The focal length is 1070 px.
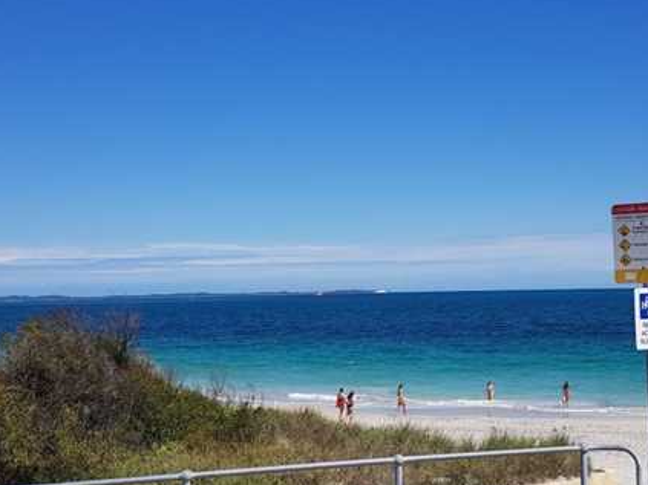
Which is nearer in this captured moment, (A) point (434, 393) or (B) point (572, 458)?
(B) point (572, 458)

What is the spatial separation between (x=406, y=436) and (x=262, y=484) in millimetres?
5457

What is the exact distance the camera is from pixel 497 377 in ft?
193

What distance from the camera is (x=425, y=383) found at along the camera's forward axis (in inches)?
2252

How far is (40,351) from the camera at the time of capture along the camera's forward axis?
1410cm

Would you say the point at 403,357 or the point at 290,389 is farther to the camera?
the point at 403,357

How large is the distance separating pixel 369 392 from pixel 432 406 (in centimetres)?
693

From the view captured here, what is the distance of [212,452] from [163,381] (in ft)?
7.58

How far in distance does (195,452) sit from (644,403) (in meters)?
35.2

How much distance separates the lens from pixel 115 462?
12.6 meters

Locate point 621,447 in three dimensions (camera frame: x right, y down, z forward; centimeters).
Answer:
(207, 143, 731)

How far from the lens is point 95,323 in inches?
616

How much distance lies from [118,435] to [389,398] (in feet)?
118

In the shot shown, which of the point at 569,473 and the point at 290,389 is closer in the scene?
the point at 569,473

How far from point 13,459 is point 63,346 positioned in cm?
208

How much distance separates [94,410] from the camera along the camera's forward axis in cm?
1400

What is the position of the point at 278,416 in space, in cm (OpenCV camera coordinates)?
(-72, 281, 1745)

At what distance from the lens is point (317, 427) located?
55.5 feet

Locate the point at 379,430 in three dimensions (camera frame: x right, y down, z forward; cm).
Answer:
(92, 309, 1761)

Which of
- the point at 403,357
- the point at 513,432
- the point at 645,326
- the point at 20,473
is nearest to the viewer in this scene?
the point at 645,326

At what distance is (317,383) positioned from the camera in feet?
190

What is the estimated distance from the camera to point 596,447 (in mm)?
7651

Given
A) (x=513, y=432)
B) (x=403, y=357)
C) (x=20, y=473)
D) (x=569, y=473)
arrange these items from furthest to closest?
1. (x=403, y=357)
2. (x=513, y=432)
3. (x=569, y=473)
4. (x=20, y=473)
